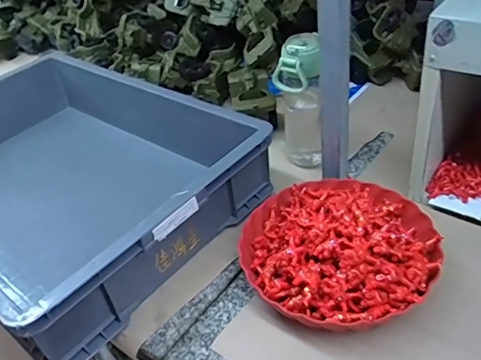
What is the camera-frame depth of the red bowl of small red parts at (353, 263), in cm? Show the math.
Opposite edges: (238, 251), (443, 251)
Real size parallel to the image plane ~ 26.2 cm
Apparent size = 443 - 238 = 205 px
Focal length ~ 480 px
Depth = focal length * real size / apparent size = 480 * 26.2 / 205 = 61.3 cm
